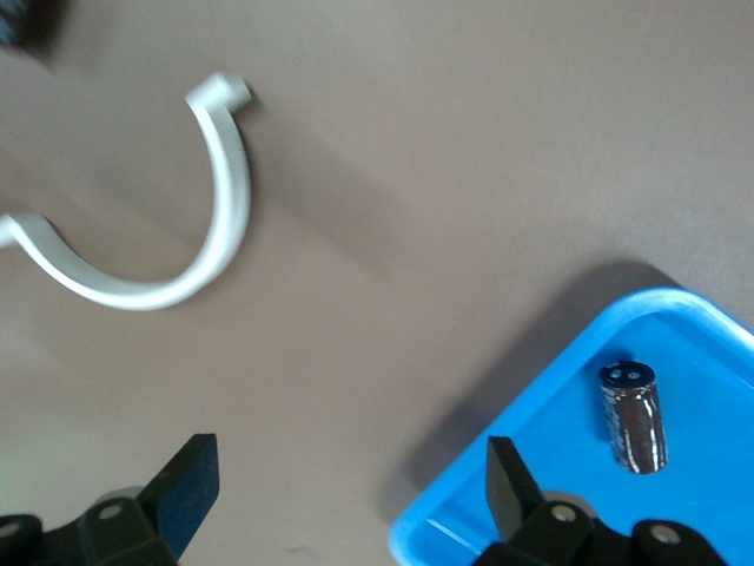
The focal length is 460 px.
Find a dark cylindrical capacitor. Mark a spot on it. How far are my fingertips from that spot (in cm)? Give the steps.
Where the fingertips would meet: pixel (352, 460), depth ≈ 16.4 cm
Dark cylindrical capacitor: pixel (629, 388), depth ≈ 25.1 cm
Forward = object depth − fingertip depth = 25.1 − 16.4 = 8.7 cm
Right of the fingertips ≈ 14.8 cm
Down from the fingertips ≈ -0.7 cm
Distance = √(forward² + right² + down²) = √(8.7² + 14.8² + (-0.7)²) = 17.2 cm
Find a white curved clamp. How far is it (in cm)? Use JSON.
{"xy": [220, 94], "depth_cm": 23.9}
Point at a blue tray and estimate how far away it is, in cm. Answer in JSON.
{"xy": [674, 330], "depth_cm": 26.4}
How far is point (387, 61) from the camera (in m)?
0.244
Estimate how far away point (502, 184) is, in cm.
25.6
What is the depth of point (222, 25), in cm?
25.1
